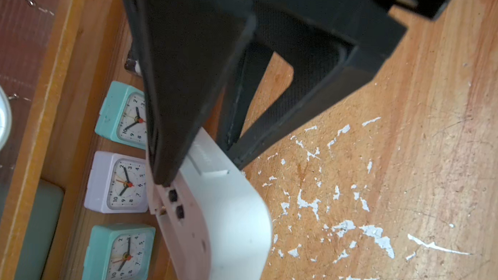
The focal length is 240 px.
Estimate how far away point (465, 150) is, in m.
0.232
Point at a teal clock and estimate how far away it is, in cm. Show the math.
Position in the image: (120, 245)
Opposite edges: (85, 253), (148, 264)
Size in the image = √((148 − 85)² + (264 − 253)²) = 64 px
True size ≈ 6.6 cm
Distance = focal length × true size ÷ size in the image = 240 × 6.6 ÷ 64 = 24.8 cm
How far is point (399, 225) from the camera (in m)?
0.240
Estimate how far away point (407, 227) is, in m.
0.238
